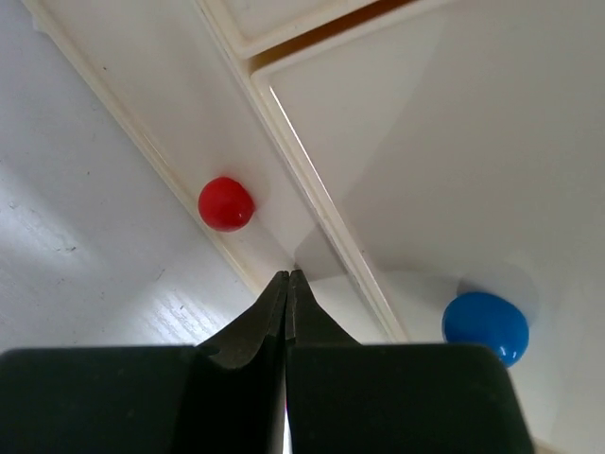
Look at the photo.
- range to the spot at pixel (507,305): 8.7 cm
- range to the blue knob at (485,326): 8.7 cm
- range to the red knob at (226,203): 12.2 cm
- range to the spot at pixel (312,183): 9.9 cm
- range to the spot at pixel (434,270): 9.5 cm
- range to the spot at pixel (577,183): 6.2 cm
